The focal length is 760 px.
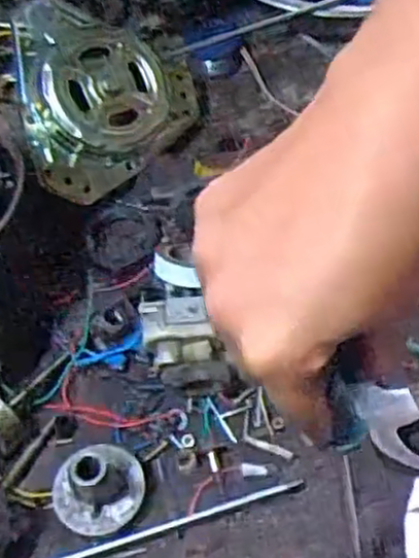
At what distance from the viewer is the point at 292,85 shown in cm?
72.9

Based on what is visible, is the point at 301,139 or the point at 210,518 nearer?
the point at 301,139

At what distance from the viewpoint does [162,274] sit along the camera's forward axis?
56.7cm

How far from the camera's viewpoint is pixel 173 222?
629 mm

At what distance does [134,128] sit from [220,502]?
0.303m

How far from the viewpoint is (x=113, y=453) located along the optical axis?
517 mm

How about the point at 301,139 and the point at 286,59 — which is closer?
the point at 301,139

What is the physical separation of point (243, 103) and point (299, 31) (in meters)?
0.108

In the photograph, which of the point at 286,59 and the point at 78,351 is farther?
the point at 286,59

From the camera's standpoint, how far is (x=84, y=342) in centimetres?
58.0

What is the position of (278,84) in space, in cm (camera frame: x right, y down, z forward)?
(6.7, -18.8, 73.1)

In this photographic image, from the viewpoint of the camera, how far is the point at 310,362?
0.837 ft

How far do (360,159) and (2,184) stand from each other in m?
0.398

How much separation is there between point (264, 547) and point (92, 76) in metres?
0.380

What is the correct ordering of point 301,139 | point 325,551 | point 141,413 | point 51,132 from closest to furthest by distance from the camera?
1. point 301,139
2. point 325,551
3. point 141,413
4. point 51,132

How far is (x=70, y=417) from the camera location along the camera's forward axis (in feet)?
1.829

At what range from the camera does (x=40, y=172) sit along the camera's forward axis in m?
0.628

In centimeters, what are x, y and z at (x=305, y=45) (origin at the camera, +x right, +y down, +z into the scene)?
(9.5, -23.2, 74.7)

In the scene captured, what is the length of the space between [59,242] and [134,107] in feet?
0.414

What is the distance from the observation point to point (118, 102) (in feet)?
2.049

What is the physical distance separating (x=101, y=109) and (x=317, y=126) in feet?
1.298

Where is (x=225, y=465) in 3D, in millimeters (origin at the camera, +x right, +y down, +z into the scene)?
(12, 126, 520)

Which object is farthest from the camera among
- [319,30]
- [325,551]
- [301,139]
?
[319,30]
